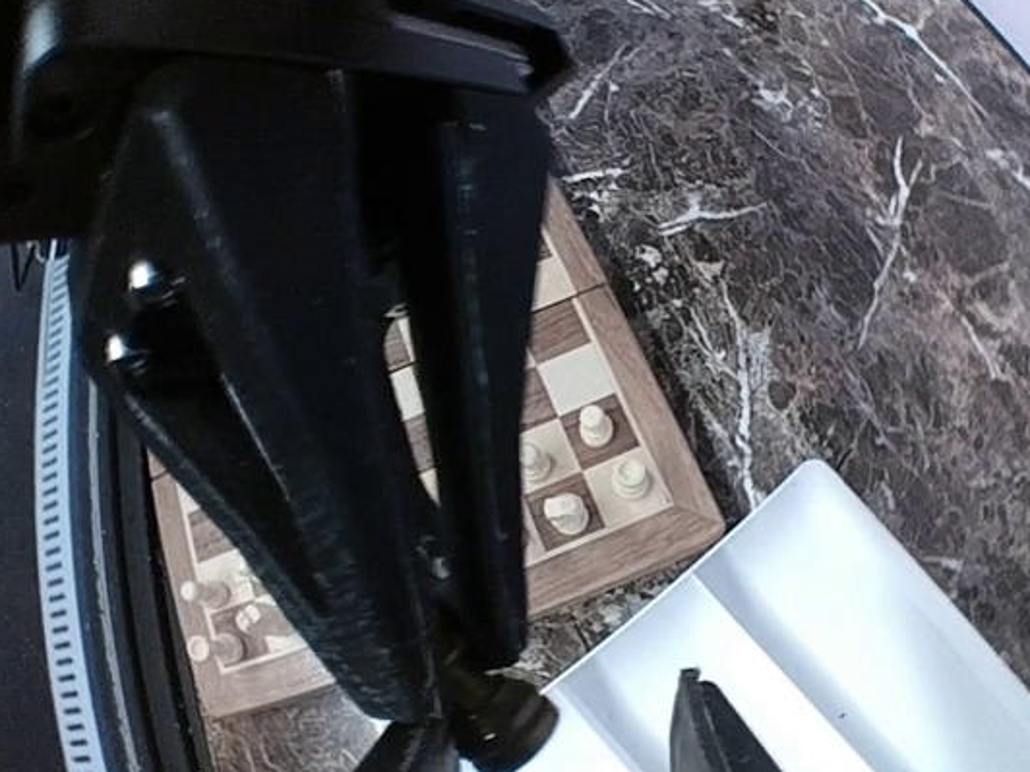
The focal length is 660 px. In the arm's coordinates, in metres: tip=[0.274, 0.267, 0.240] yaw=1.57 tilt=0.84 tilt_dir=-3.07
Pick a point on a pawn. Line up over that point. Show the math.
Pawn: pixel (566, 511)
Spot straight below the gripper: (565, 712)
Error right in the picture: about -0.016 m
Error up in the picture: about 0.070 m
Picture right, in the arm's axes = (cos(yaw), sin(yaw)) = (cos(1.57), sin(1.57)) = (0.001, 1.000)
Picture up, in the arm's axes = (-sin(yaw), cos(yaw)) = (-1.000, 0.001)
Move = error right * picture right + error up * picture up = -0.016 * (0.001, 1.000) + 0.070 * (-1.000, 0.001) = (-0.070, -0.016) m
Goal = tip + move = (0.274, 0.267) + (-0.070, -0.016) = (0.204, 0.251) m
Distance to move = sqrt((-0.070)^2 + (-0.016)^2) = 0.072 m
Lined up already (within 0.02 m)? 0.072 >= 0.02, so no
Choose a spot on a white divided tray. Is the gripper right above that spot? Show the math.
White divided tray: pixel (901, 728)
Spot straight below the gripper: (565, 712)
Error right in the picture: about 0.150 m
Error up in the picture: about -0.048 m
Picture right, in the arm's axes = (cos(yaw), sin(yaw)) = (cos(1.57), sin(1.57)) = (0.001, 1.000)
Picture up, in the arm's axes = (-sin(yaw), cos(yaw)) = (-1.000, 0.001)
Move = error right * picture right + error up * picture up = 0.150 * (0.001, 1.000) + (-0.048) * (-1.000, 0.001) = (0.048, 0.150) m
Goal = tip + move = (0.274, 0.267) + (0.048, 0.150) = (0.322, 0.417) m
Distance to move = sqrt(0.048^2 + 0.150^2) = 0.157 m
Lined up (within 0.02 m)? 0.157 >= 0.02, so no
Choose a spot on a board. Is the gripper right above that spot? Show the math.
Board: pixel (587, 360)
Spot straight below the gripper: (565, 712)
Error right in the picture: about -0.005 m (measured parallel to the ground, though from here the point appears right of the landing spot)
Error up in the picture: about 0.148 m
Picture right, in the arm's axes = (cos(yaw), sin(yaw)) = (cos(1.57), sin(1.57)) = (0.001, 1.000)
Picture up, in the arm's axes = (-sin(yaw), cos(yaw)) = (-1.000, 0.001)
Move = error right * picture right + error up * picture up = -0.005 * (0.001, 1.000) + 0.148 * (-1.000, 0.001) = (-0.148, -0.005) m
Goal = tip + move = (0.274, 0.267) + (-0.148, -0.005) = (0.126, 0.262) m
Distance to move = sqrt((-0.148)^2 + (-0.005)^2) = 0.148 m
Lined up (within 0.02 m)? 0.148 >= 0.02, so no
